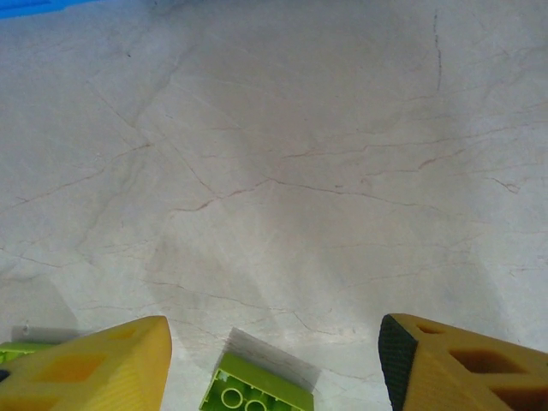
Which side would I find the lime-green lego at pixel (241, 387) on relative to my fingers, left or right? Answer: Left.
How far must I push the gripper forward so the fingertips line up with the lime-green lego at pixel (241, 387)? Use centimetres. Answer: 6.7 cm.
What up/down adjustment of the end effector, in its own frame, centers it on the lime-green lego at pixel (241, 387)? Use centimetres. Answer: 11.7 cm down.
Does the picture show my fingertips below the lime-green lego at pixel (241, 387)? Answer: No.
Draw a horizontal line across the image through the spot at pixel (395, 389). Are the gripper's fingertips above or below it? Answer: Above.
